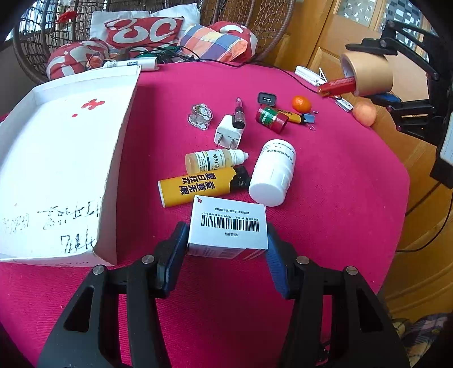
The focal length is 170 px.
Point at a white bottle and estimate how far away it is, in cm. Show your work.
Pixel: (202, 161)
Endpoints: (214, 149), (218, 168)
Span in the image = sqrt((218 - 214)**2 + (168 - 149)**2) = 19 px
Physical span ~ 1.7 cm
Distance from the camera = focal length * physical span / span in the image = 170 * 1.7 / 19 = 15.2 cm
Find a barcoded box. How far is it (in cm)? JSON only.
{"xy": [227, 229], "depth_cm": 9.7}
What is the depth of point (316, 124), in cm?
28.9
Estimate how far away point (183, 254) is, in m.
0.094
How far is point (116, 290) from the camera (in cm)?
6.0
